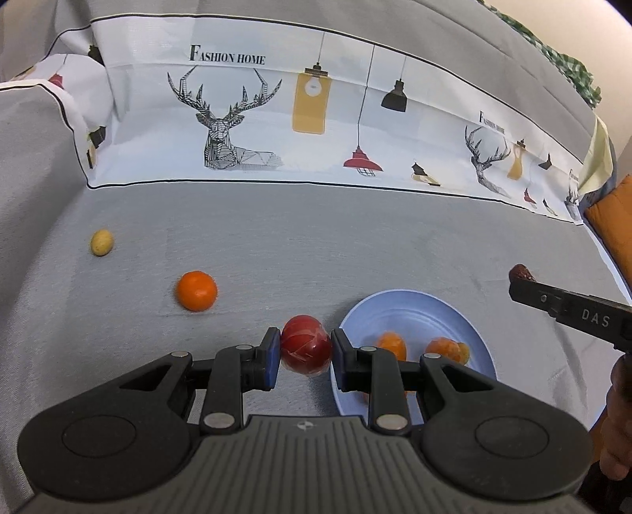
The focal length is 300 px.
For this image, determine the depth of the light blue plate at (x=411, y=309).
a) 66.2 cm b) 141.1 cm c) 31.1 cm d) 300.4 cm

c

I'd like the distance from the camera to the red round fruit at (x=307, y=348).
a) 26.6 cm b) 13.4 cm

b

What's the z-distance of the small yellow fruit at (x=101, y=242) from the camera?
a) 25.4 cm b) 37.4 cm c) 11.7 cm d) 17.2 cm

a

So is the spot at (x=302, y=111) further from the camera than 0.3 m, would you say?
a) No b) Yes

b

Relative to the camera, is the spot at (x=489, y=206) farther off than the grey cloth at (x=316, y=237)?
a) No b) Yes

b

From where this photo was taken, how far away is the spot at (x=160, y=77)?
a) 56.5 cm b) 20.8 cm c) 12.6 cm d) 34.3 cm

d

